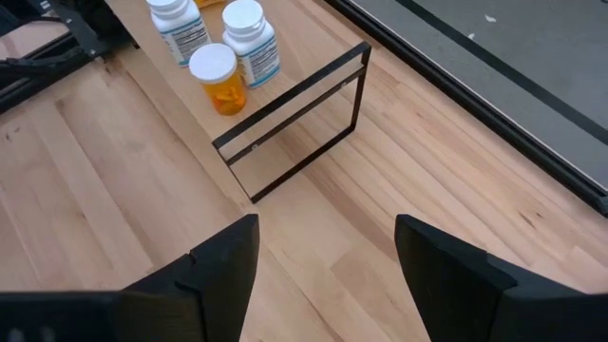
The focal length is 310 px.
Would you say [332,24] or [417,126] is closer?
[417,126]

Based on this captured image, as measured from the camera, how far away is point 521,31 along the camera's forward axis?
64.04 inches

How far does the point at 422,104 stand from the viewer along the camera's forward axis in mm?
517

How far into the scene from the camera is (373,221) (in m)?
0.446

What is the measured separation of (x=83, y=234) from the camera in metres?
0.459

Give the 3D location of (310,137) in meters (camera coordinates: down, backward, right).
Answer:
(-0.058, -0.502, 0.014)

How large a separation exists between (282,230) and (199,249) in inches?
14.81

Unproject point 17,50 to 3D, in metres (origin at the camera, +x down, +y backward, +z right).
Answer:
(-0.240, -0.603, -0.558)

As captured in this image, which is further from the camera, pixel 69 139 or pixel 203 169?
pixel 69 139

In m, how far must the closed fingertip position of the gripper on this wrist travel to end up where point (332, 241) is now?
0.339

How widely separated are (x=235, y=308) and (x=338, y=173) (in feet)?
1.329

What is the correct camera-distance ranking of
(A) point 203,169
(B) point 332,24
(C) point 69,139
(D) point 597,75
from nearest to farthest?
(A) point 203,169, (C) point 69,139, (B) point 332,24, (D) point 597,75

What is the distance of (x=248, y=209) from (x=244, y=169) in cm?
6.5

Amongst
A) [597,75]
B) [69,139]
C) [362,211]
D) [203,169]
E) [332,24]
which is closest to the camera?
[362,211]

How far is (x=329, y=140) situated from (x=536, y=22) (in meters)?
1.837

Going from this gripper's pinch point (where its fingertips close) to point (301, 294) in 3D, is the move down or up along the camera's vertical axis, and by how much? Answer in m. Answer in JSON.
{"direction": "down", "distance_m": 0.143}

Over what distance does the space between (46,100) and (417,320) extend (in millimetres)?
711

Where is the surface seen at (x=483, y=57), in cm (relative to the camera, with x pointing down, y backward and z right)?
(-59.5, -157.6, 93.1)

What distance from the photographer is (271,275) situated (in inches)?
16.71

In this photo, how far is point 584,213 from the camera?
0.435 meters

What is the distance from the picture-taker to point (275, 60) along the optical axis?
0.350 m

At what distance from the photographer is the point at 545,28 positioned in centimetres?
162.7

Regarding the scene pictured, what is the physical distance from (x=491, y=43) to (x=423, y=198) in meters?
1.586

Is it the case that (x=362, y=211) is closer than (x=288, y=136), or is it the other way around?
(x=362, y=211)

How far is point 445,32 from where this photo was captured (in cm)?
165.3

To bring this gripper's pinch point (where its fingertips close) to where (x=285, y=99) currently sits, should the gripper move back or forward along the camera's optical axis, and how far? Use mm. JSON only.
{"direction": "forward", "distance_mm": 208}

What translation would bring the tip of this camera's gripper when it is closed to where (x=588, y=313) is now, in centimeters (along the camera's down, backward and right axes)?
(0.1, 6.7, 2.9)
